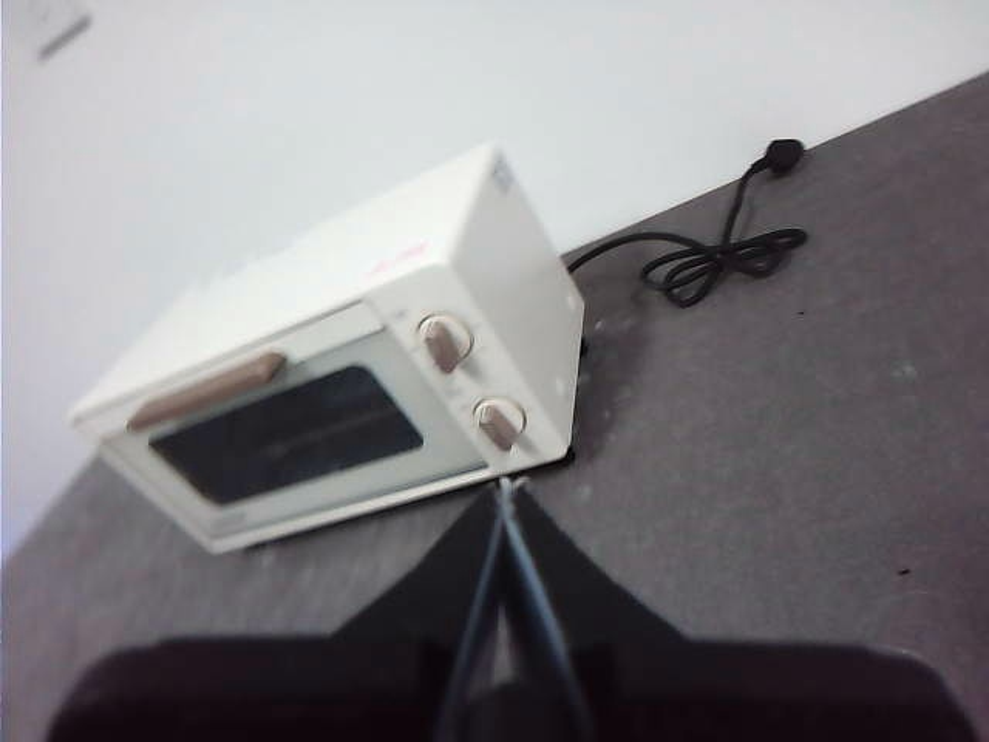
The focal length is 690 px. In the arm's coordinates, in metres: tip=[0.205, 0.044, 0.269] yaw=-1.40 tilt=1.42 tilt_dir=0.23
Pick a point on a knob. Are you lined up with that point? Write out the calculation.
Knob: at (448, 339)
Spot straight below the gripper: below the picture
Error right in the picture ≈ -0.080 m
Error up in the picture ≈ 0.291 m
Picture right, in the arm's axes = (cos(yaw), sin(yaw)) = (cos(-1.40), sin(-1.40)) = (0.170, -0.985)
Picture up, in the arm's axes = (-sin(yaw), cos(yaw)) = (0.985, 0.170)
Move = error right × picture right + error up × picture up = -0.080 × (0.170, -0.985) + 0.291 × (0.985, 0.170) = (0.273, 0.128) m
Target = tip + move = (0.205, 0.044) + (0.273, 0.128) = (0.478, 0.172) m
Distance to move = √(0.273² + 0.128²) = 0.302 m
Lined up (within 0.02 m)? 0.302 ≥ 0.02, so no
